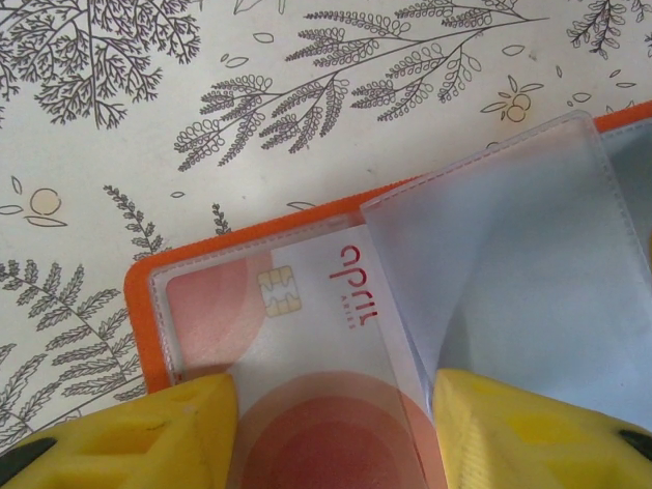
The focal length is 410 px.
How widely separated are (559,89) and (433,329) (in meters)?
0.078

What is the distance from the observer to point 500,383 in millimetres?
81

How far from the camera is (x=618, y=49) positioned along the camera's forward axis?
116mm

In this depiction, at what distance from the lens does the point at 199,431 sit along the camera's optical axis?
0.233 ft

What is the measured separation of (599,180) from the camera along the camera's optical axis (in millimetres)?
102

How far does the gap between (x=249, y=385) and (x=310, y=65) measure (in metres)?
0.086

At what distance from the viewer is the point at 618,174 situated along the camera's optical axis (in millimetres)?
103

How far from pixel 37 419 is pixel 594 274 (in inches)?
5.57

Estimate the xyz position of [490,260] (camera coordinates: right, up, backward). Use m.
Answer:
(0.041, -0.004, -0.099)

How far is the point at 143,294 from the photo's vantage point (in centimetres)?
9.9

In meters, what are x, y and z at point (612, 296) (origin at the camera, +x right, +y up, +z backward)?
(0.071, -0.013, -0.098)

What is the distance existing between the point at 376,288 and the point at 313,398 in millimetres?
31

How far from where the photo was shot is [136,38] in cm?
10.9

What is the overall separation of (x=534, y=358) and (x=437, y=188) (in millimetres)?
48

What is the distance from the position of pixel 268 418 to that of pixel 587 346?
7.9 cm

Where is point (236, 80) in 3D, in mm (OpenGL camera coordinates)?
(-24, 45, -109)

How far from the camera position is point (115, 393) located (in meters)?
0.100

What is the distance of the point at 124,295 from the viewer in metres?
0.101
